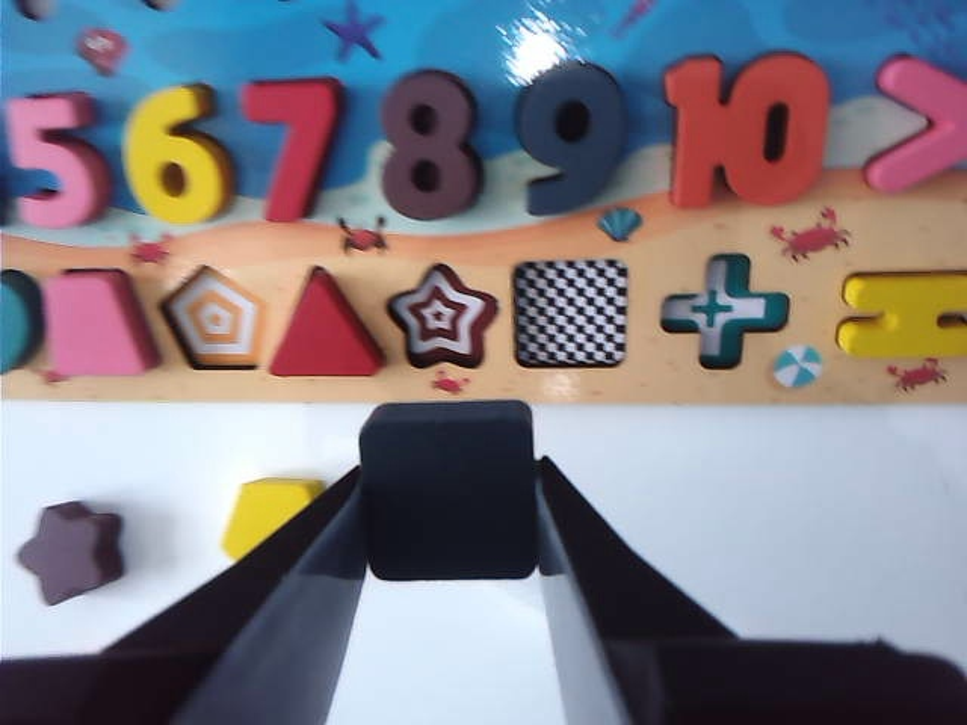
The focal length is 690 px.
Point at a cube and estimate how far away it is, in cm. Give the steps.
Pixel: (451, 488)
Edges: (446, 402), (452, 578)
Size in the image = √((452 − 446)² + (578 − 402)²) = 176 px
True size ≈ 3.0 cm
Depth = focal length × true size / size in the image = 690 × 3.0 / 176 = 11.8 cm
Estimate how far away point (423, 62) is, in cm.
19.7
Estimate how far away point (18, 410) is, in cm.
25.4
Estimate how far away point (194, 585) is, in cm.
25.5
